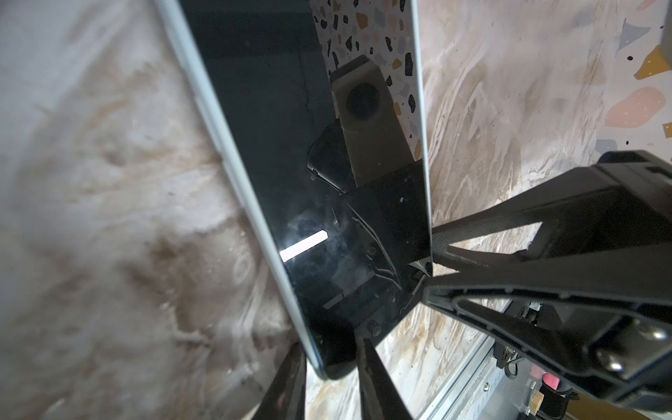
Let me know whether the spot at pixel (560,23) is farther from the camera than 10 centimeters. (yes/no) Yes.
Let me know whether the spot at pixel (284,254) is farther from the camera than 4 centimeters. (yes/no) Yes.
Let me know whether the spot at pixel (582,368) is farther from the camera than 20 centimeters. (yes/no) No.
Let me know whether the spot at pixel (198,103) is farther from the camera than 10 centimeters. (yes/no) No.
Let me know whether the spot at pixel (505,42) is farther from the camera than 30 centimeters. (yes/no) No.
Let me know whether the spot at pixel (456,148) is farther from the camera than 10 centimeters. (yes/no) Yes.
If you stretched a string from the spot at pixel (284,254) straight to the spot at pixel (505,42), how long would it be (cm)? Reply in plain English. ~17.6 centimeters
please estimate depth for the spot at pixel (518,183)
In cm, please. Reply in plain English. Looks like 20.6 centimeters.
